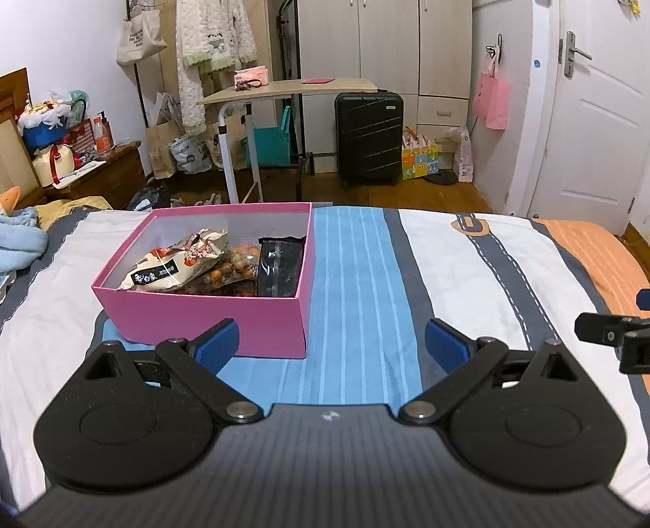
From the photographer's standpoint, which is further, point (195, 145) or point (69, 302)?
point (195, 145)

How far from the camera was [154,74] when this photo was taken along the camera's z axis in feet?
4.628

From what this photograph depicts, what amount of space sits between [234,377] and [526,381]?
34.6 cm

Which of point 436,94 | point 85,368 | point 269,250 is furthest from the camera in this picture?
point 436,94

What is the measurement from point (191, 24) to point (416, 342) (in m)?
1.455

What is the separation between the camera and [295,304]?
0.997ft

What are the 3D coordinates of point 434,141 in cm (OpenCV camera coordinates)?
(66.6, -68.9, 175.0)

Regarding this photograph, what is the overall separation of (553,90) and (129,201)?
1.916 meters

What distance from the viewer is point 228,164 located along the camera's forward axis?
101.6 cm

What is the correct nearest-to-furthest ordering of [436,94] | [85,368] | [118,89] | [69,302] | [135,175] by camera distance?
[85,368]
[69,302]
[135,175]
[118,89]
[436,94]

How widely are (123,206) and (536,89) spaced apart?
1.833m

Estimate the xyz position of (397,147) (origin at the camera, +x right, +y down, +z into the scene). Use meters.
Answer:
(0.381, -0.570, 1.578)

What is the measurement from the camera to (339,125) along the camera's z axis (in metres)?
1.509

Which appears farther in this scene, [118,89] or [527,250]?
[118,89]

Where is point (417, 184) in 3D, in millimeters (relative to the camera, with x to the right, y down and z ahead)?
(534, -403, 1743)

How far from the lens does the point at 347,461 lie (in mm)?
46

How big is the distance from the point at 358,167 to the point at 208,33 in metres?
1.076

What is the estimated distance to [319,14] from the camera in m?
1.259

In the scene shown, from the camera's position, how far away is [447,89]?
1.560 metres

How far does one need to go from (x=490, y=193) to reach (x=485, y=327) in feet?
4.579

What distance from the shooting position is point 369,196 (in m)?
1.619

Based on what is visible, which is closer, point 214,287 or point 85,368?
point 85,368

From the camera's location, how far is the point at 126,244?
15.61 inches
